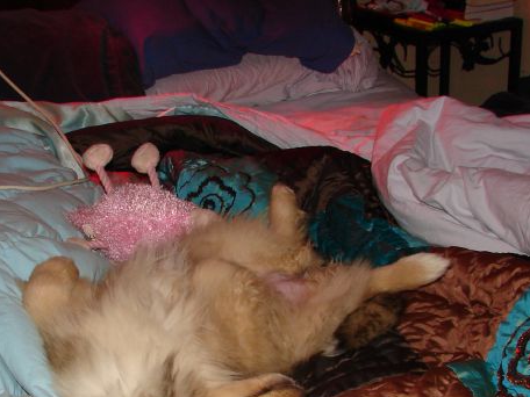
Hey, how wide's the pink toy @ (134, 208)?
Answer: The width across the pink toy @ (134, 208) works out to 15.0 cm.
